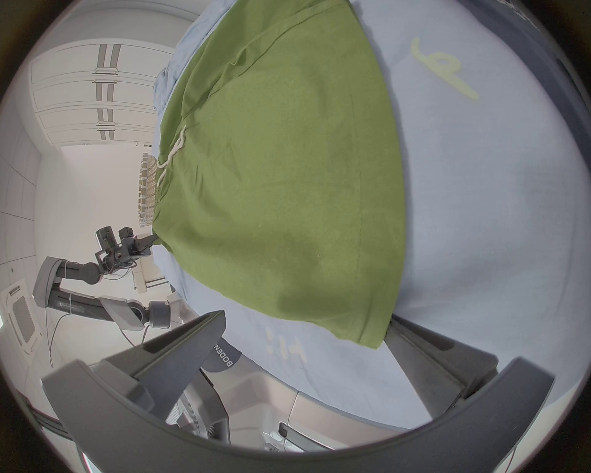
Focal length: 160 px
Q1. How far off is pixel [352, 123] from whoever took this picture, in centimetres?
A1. 7.3 cm

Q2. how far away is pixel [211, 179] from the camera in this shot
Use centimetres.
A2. 17.3 cm

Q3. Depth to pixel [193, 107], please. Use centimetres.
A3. 17.0 cm

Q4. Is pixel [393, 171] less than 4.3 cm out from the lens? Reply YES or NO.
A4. NO

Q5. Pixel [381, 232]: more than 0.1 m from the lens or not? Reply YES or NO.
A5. NO

